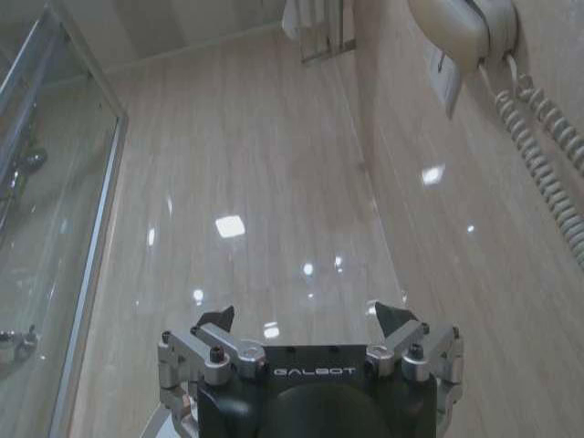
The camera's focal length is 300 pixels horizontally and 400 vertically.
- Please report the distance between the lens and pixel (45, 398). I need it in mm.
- 865mm
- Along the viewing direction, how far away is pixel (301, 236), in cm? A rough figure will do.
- 105cm
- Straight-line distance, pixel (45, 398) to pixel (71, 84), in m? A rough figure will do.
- 0.90m
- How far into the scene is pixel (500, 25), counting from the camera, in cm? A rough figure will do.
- 33cm
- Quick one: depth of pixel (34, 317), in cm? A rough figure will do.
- 89cm
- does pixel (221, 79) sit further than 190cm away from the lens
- no
